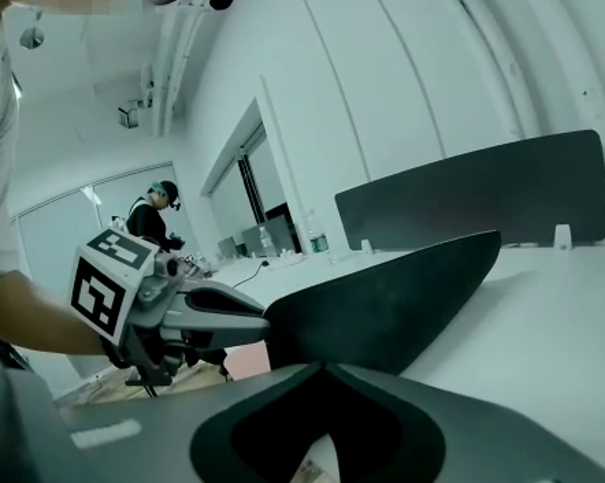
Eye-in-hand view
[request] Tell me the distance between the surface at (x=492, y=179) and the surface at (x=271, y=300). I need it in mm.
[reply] 665 mm
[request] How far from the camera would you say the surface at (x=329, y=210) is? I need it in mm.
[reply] 992 mm
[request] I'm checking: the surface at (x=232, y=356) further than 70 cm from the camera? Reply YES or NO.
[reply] NO
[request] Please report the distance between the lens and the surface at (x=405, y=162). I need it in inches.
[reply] 25.3 in
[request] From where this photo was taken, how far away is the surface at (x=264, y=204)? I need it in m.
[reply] 1.849 m
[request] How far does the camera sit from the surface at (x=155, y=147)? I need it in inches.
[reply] 98.9 in
